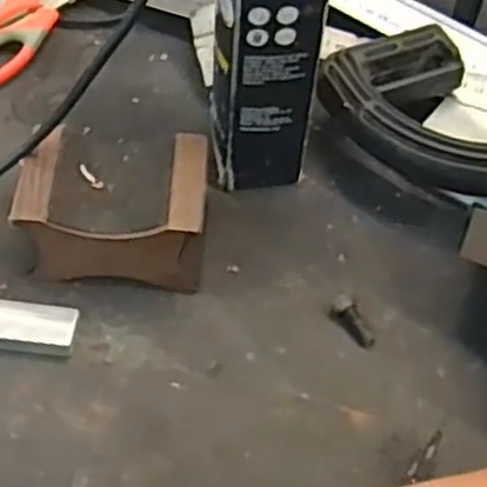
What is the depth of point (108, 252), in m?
0.423
